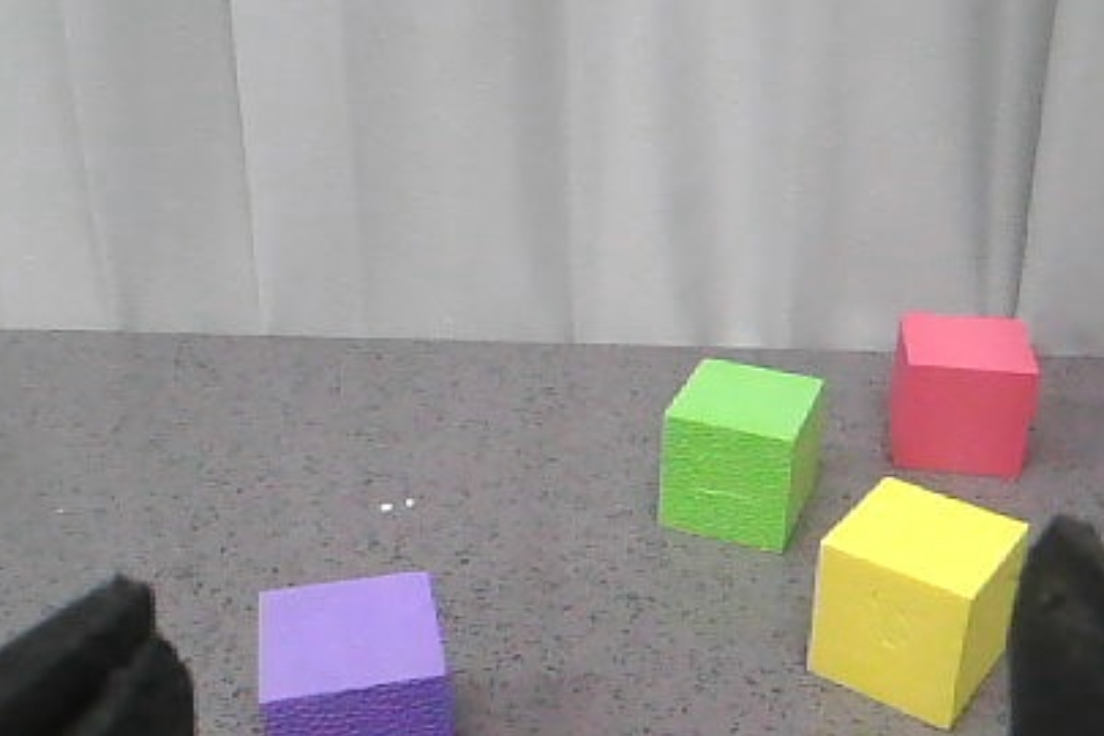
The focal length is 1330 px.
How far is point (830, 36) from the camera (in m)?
0.709
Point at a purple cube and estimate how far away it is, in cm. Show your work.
Position in the image: (353, 669)
Edge pixels: (261, 716), (451, 693)
Apparent size = √((451 - 261)² + (716 - 693)²) = 191 px
True size ≈ 6.0 cm
Depth = focal length × true size / apparent size = 1330 × 6.0 / 191 = 41.8 cm
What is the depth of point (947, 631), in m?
0.485
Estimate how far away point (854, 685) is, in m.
0.521
